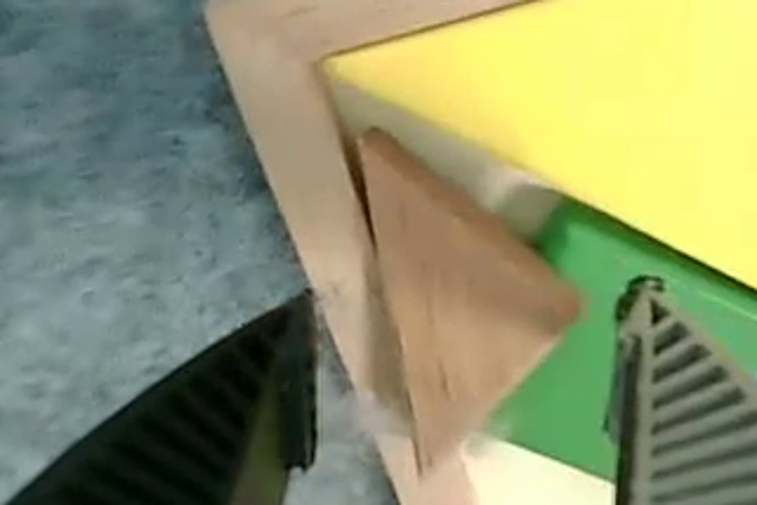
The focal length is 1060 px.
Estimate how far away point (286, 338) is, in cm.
12.0
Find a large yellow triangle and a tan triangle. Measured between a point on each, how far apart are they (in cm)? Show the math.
Large yellow triangle: pixel (744, 97), depth ≈ 12.3 cm
Tan triangle: pixel (477, 303), depth ≈ 12.9 cm
Gap across the image ≈ 3.9 cm
Depth gap = 12.9 - 12.3 = 0.6 cm
Distance = √(gap across the image² + depth gap²) = √(3.9² + 0.6²) = 3.9 cm
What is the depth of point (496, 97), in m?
0.126
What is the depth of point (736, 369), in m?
0.104
